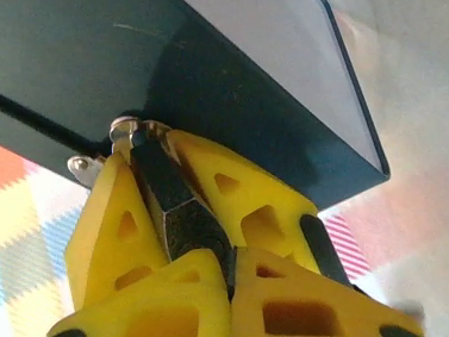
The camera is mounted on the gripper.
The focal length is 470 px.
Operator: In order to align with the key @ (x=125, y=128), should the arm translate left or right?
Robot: left
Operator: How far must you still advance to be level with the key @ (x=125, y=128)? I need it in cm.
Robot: approximately 3.7 centimeters
